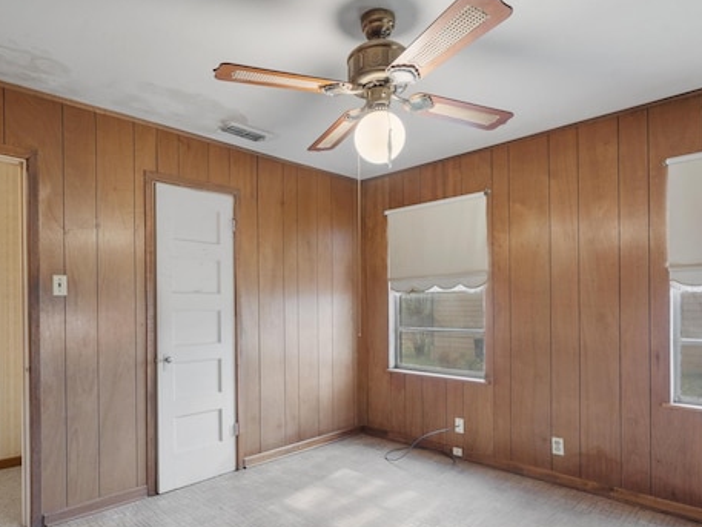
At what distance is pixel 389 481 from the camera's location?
3.35 metres

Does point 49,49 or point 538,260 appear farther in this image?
point 538,260

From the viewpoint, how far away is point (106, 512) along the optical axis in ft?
8.99

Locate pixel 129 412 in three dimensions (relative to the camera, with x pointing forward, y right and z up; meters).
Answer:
(2.94, -1.45, -0.98)

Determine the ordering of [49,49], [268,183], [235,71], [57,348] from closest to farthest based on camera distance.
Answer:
[235,71]
[49,49]
[57,348]
[268,183]

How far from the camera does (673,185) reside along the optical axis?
3025mm

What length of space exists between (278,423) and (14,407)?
7.12ft

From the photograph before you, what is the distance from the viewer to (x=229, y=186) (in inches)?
143

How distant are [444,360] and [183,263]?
91.8 inches

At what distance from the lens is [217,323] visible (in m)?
3.50

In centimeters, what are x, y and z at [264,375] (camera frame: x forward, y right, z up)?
(381, -72, -93)

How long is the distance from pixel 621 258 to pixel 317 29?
2388mm

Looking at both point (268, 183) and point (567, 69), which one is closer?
point (567, 69)

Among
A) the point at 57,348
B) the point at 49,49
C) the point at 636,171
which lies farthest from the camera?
the point at 636,171

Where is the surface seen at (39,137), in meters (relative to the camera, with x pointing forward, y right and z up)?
(2.66, -1.83, 0.74)

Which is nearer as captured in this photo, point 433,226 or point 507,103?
point 507,103

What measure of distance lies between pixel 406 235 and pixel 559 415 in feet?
6.17

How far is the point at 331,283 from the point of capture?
444 cm

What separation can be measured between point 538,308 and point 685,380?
0.94 meters

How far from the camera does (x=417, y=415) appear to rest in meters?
4.16

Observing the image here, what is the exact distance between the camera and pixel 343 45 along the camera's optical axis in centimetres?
229

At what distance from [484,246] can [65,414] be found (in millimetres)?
3168

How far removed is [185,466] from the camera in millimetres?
3188
